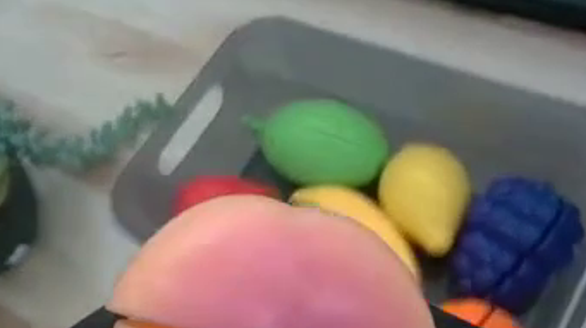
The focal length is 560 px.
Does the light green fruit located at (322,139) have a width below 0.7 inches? No.
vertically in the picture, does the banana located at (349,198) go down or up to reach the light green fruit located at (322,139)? up
